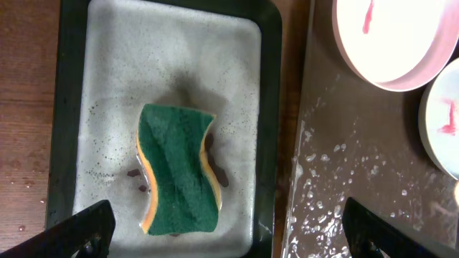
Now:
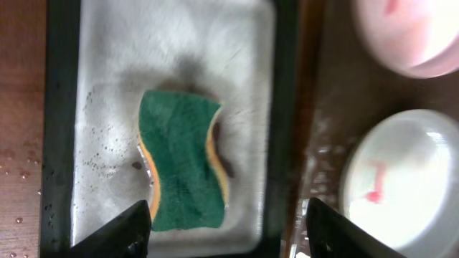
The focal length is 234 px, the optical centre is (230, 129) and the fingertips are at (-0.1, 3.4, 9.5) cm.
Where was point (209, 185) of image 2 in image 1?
[202, 191]
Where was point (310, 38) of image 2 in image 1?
[293, 56]
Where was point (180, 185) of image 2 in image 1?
[176, 191]
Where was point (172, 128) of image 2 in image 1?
[168, 139]
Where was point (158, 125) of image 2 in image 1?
[156, 136]
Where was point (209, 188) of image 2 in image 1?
[202, 193]
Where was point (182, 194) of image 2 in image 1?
[178, 200]
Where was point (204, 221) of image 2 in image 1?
[198, 225]
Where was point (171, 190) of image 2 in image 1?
[168, 196]
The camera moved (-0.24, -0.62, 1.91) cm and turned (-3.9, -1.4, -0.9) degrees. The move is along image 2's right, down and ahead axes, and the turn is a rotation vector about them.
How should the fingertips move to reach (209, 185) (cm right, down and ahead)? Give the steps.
Match in image 1: (202, 191)
Lens distortion: small
Without the rotation = (202, 191) rotated by (3.9, 1.4, 0.9) degrees = (207, 174)
Shift in y = 174 − 185 = -11 px
Pixels from centre = 174 − 129 = 45 px
Depth = (focal length × move down − pixels from centre × move ahead) / shift = (234 × (-0.62) − 45 × 1.91) / (-11) = (-145.08 − 85.95) / (-11) = -231.03 / (-11) = 21.0 cm
Right of the camera = (x − centre x) × depth / focal length = (209 − 230) × 21.0 / 234 = -1.9 cm
Down from the camera = (y − centre y) × depth / focal length = (185 − 129) × 21.0 / 234 = 5.0 cm
From the fingertips = (right, down, depth) − fingertips = (-1.9, 5.0, 21.0) − (-0.1, 3.4, 9.5) = (-1.8, 1.6, 11.5) cm
Would closing now pinch that exact spot? no
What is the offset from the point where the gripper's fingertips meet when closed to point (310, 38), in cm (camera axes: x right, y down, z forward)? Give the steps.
Match in image 1: (293, 56)
Lens distortion: small
Without the rotation = (293, 56) rotated by (3.9, 1.4, 0.9) degrees = (302, 39)
Shift in x = 302 − 310 = -8 px, too small to triangulate
Depth ≈ 24.9 cm
Right of the camera = (x − centre x) × depth / focal length = (310 − 230) × 24.9 / 234 = 8.5 cm
Down from the camera = (y − centre y) × depth / focal length = (38 − 129) × 24.9 / 234 = -9.7 cm
From the fingertips = (right, down, depth) − fingertips = (8.5, -9.7, 24.9) − (-0.1, 3.4, 9.5) = (8.6, -13.1, 15.4) cm
Would closing now pinch that exact spot? no
